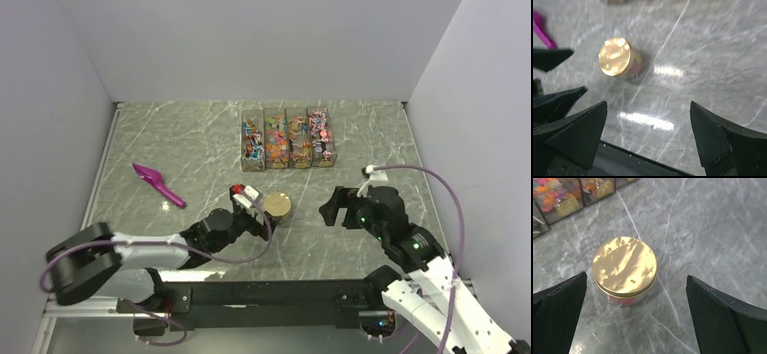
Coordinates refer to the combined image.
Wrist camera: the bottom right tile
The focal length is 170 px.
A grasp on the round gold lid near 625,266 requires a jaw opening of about 82 millimeters.
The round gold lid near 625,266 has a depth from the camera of 214 millimeters.
